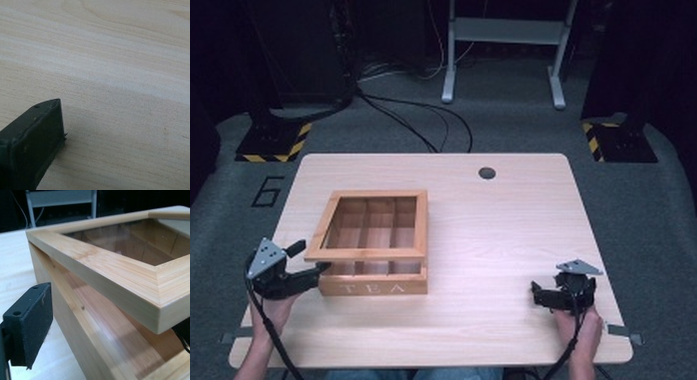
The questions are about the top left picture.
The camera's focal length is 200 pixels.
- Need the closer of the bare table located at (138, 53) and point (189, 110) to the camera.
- point (189, 110)
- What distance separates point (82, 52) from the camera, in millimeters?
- approx. 157 millimeters
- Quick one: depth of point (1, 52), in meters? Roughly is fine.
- approx. 0.17 meters
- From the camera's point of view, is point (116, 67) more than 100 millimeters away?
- yes
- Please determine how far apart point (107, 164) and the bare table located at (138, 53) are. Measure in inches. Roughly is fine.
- approx. 3 inches
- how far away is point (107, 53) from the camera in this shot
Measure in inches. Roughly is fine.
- approx. 6 inches
